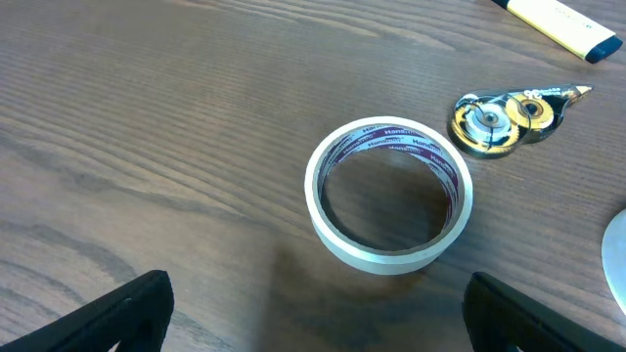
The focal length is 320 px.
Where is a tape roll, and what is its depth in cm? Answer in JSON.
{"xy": [396, 133], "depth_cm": 19.6}
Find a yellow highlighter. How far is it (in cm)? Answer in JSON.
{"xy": [574, 30], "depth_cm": 23.3}
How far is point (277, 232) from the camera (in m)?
0.191
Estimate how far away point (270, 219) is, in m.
0.195
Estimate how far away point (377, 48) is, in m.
0.258
